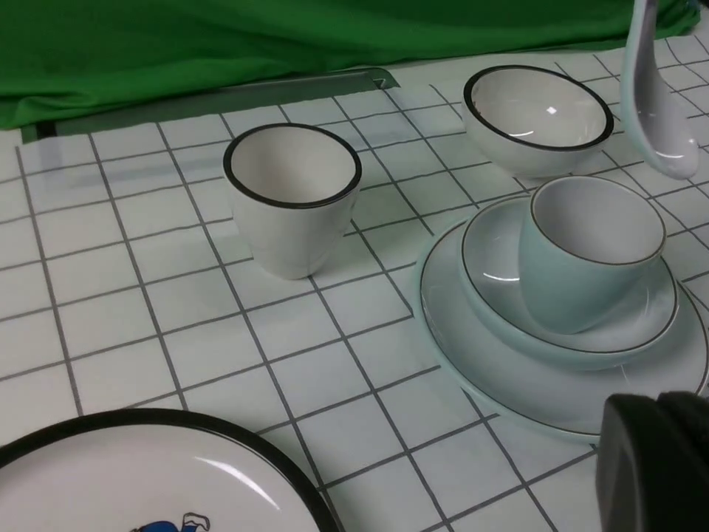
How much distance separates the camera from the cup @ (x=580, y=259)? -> 34.6cm
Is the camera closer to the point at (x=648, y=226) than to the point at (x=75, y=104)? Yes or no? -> yes
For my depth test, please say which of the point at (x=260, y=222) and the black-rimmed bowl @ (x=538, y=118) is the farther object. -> the black-rimmed bowl @ (x=538, y=118)
